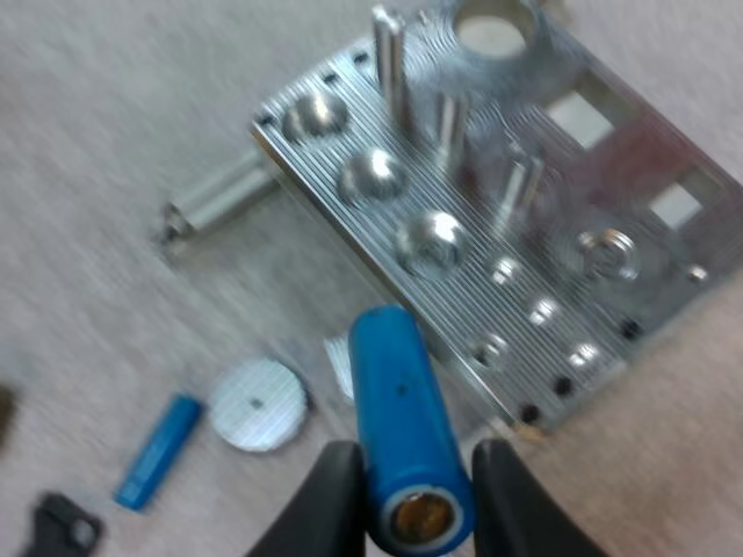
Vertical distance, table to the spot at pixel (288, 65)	0.0 cm
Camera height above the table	40.4 cm
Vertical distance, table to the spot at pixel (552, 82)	5.8 cm
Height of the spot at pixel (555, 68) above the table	5.8 cm
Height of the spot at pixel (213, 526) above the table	0.0 cm
